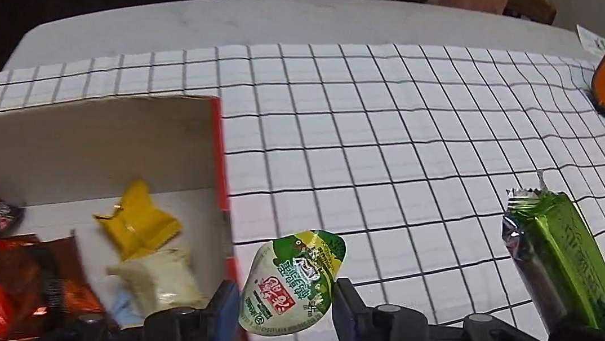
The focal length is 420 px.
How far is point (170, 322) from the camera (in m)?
0.095
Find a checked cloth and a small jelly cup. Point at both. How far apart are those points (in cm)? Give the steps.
Checked cloth: pixel (431, 152), depth ≈ 41.5 cm
Small jelly cup: pixel (293, 285), depth ≈ 14.7 cm
Offset across the image ≈ 16.4 cm
Depth offset = 41.5 − 14.7 = 26.8 cm
Straight-line distance = √(offset across the image² + depth offset²) = √(16.4² + 26.8²) = 31.4 cm
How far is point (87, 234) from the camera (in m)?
0.326
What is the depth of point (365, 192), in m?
0.379
